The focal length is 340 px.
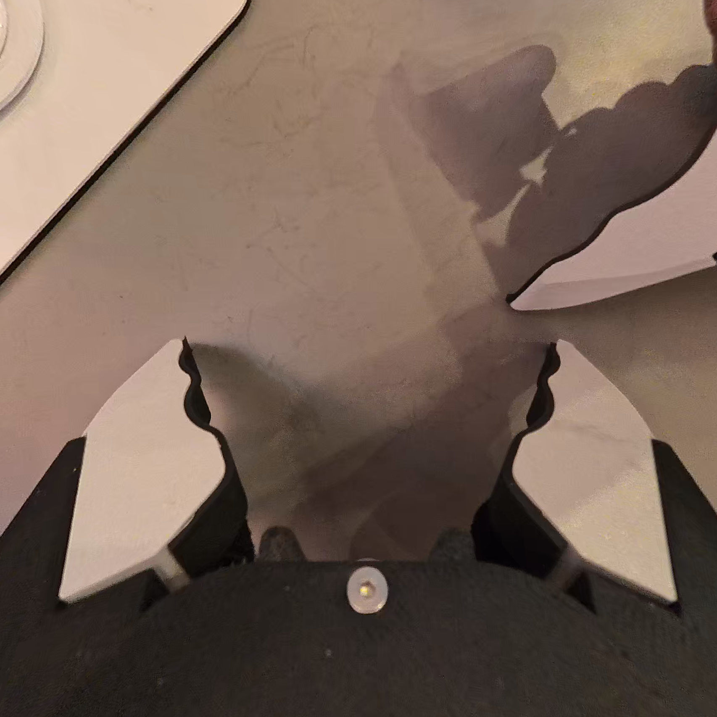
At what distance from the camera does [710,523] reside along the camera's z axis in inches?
2.34

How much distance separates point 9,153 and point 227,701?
20.2cm

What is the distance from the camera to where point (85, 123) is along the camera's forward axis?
14.1cm

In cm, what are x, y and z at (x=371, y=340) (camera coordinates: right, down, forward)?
(0.6, -0.8, 13.5)

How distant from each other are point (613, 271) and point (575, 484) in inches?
2.70

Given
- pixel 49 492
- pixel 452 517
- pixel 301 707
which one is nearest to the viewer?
pixel 301 707

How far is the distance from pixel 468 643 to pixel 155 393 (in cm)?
8.9

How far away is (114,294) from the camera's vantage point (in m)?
0.139

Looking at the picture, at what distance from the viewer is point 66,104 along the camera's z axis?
142 millimetres

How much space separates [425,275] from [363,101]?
7.9cm

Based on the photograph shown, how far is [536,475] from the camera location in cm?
6.9

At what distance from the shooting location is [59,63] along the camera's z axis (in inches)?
5.62

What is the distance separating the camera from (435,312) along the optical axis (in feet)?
0.442

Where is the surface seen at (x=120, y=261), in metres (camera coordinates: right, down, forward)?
(-0.095, -0.040, 0.140)

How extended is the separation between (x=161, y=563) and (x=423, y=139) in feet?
0.531

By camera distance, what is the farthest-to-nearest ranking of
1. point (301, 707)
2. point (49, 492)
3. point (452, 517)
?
point (452, 517)
point (49, 492)
point (301, 707)

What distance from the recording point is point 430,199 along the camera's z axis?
13.8 centimetres

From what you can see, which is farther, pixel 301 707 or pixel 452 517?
pixel 452 517

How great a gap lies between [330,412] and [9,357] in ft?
0.421

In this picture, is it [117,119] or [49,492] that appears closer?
[49,492]

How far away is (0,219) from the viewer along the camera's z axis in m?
0.139

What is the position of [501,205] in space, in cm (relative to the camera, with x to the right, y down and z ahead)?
(6.0, -6.4, 13.7)

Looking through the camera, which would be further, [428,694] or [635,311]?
[635,311]
